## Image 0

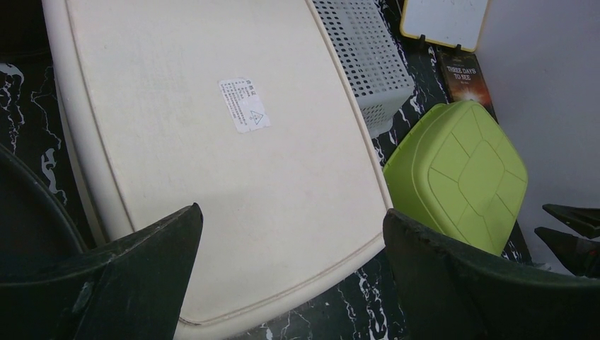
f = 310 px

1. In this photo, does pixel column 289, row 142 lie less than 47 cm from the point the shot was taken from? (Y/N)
Y
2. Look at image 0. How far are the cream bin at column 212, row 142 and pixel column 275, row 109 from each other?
6.5 cm
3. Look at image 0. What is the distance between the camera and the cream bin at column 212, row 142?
23.0 cm
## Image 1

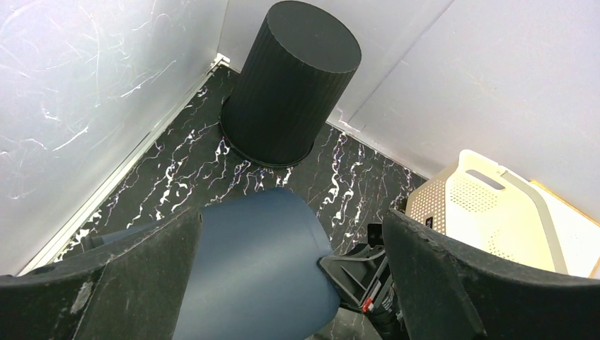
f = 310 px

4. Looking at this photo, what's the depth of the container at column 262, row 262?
35.4 cm
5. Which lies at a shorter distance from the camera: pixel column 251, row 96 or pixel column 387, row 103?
pixel column 251, row 96
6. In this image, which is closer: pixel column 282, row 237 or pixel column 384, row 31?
pixel column 282, row 237
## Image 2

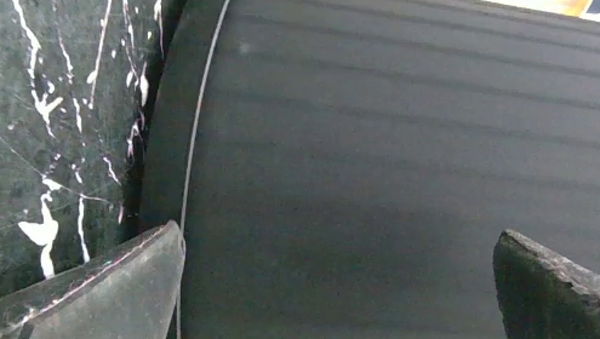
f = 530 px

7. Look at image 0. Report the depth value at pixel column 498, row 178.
60.2 cm
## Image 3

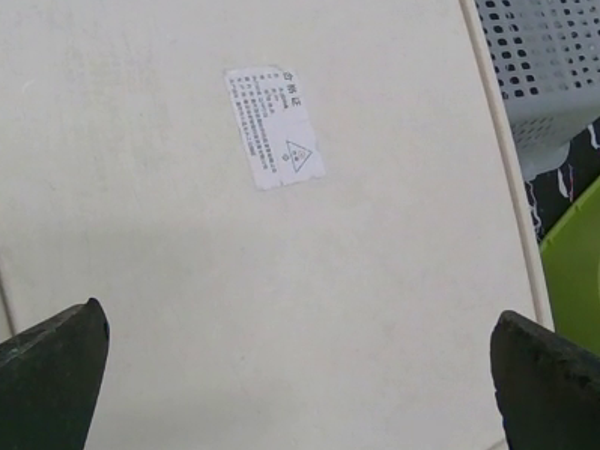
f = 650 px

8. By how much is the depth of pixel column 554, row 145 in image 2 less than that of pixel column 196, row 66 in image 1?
54.2 cm
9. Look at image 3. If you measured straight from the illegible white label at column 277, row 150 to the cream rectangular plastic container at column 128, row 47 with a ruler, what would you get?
6.5 cm
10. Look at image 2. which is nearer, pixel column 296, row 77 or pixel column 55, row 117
pixel column 55, row 117
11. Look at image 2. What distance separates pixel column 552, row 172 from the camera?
16.8 cm
